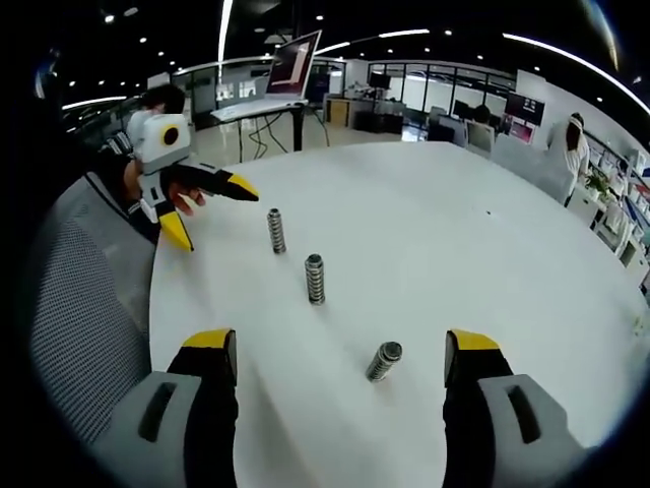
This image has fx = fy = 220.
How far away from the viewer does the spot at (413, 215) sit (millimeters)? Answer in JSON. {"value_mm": 344}
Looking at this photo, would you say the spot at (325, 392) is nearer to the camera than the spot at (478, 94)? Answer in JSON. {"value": true}
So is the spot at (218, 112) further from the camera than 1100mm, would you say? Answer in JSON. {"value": false}
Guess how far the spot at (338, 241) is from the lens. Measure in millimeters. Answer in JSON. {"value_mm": 283}
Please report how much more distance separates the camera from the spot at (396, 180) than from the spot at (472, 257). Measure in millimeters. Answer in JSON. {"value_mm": 197}
